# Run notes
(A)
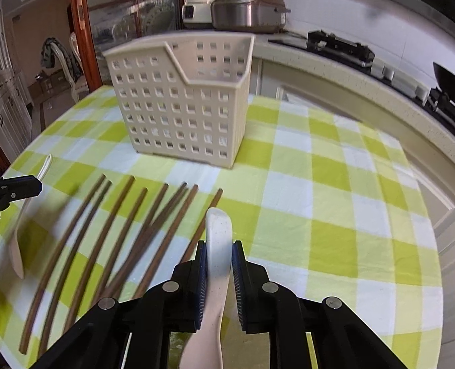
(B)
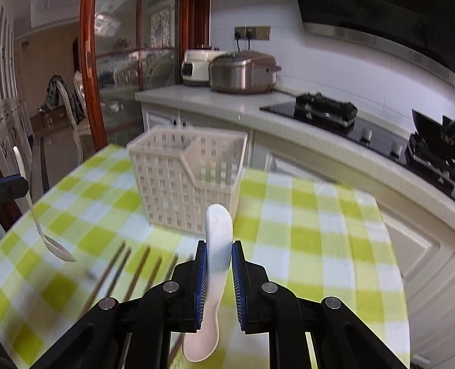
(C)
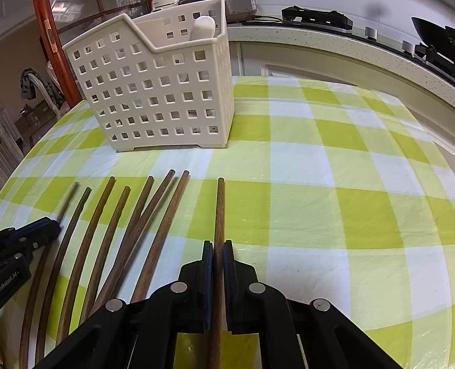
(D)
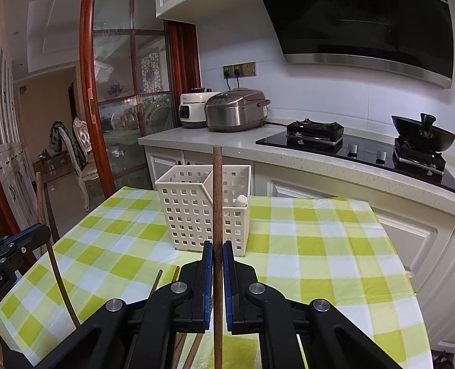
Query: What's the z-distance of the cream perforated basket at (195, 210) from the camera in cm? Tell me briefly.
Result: 33.2cm.
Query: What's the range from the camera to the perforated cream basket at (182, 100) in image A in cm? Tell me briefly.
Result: It's 19.1cm away.
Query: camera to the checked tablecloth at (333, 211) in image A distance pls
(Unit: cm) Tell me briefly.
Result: Approximately 21.1cm.
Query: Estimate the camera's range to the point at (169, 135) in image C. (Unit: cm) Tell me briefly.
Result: Its depth is about 19.8cm.
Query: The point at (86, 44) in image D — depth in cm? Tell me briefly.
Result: Around 78.2cm.
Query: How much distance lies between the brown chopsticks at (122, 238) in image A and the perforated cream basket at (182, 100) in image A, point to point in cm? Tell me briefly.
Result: ~14.8cm
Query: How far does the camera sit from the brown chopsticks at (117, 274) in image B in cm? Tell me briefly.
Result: Somewhere near 24.5cm.
